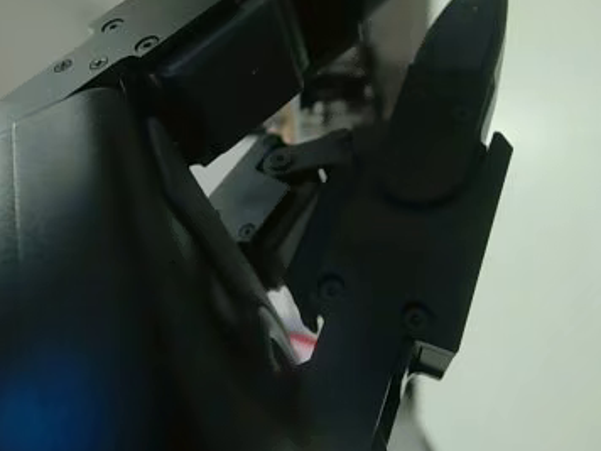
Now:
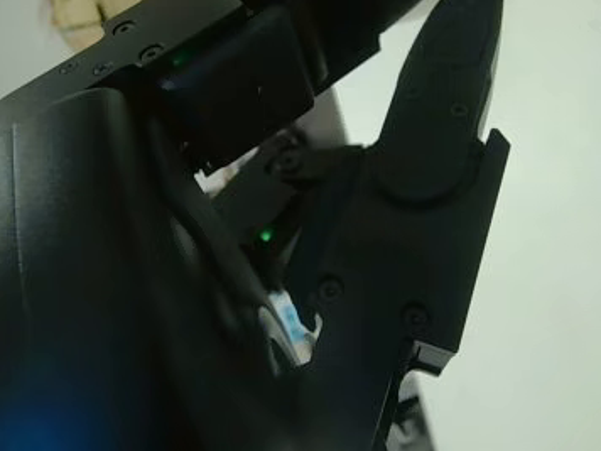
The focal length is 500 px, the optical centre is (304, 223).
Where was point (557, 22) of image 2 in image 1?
out of view
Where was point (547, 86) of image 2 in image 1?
out of view
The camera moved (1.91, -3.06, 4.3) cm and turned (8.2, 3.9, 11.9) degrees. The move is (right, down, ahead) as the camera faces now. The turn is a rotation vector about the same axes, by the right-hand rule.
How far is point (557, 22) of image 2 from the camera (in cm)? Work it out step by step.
Same point in image 1: out of view, so can't triangulate
Estimated depth: about 24.2 cm
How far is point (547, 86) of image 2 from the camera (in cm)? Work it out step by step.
Same point in image 1: out of view, so can't triangulate
Estimated depth: about 26.3 cm
